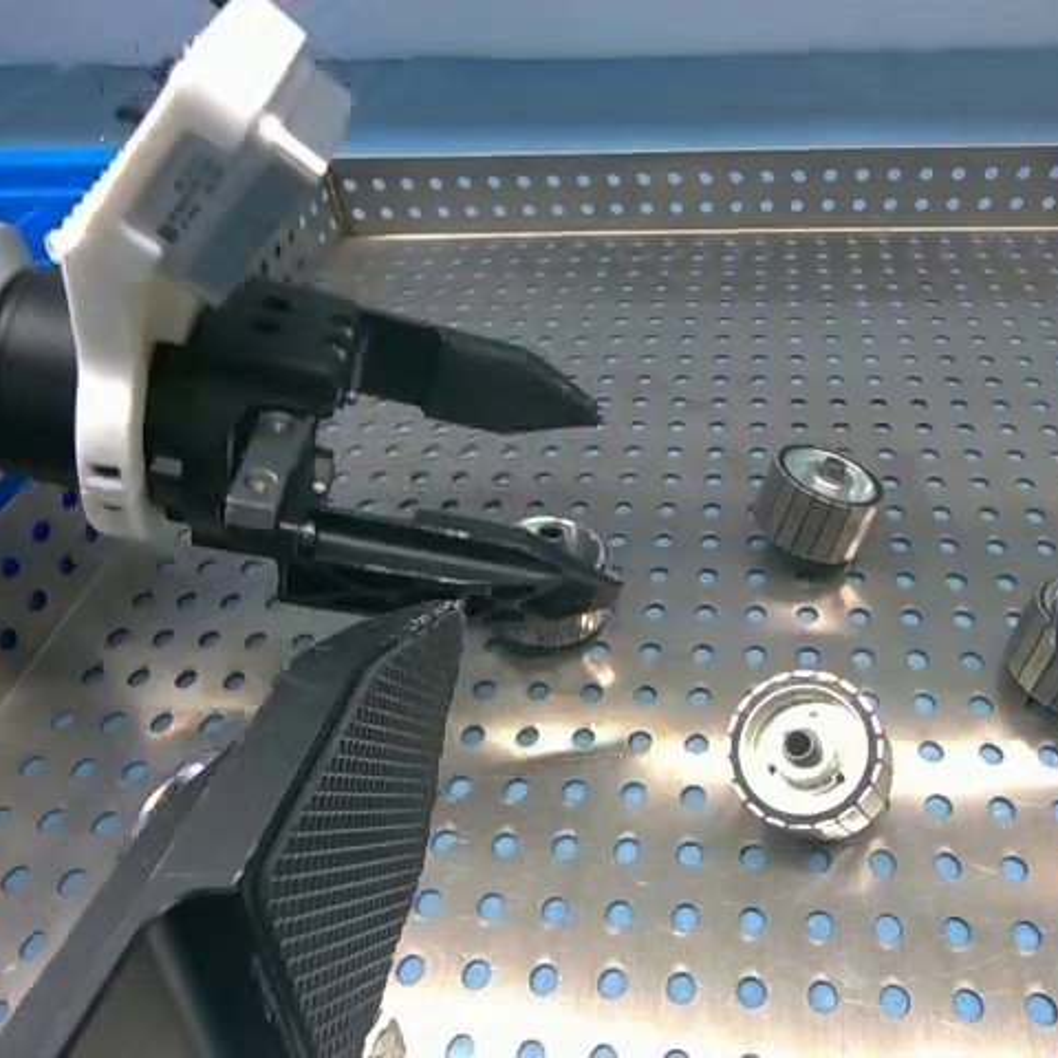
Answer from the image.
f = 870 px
Input: Suppose something hits the ribbed silver roller seen at (x=1032, y=662) on the side next to the small round silver metal roller seen at (x=812, y=754). Does the ribbed silver roller seen at (x=1032, y=662) move right or left in the image?
a) right
b) left
Output: a) right
Input: Wiping the photo from its left edge toward its right edge, which gets reached sooner, the small round silver metal roller seen at (x=812, y=754) or the ribbed silver roller seen at (x=1032, y=662)?
a) the ribbed silver roller
b) the small round silver metal roller
Output: b) the small round silver metal roller
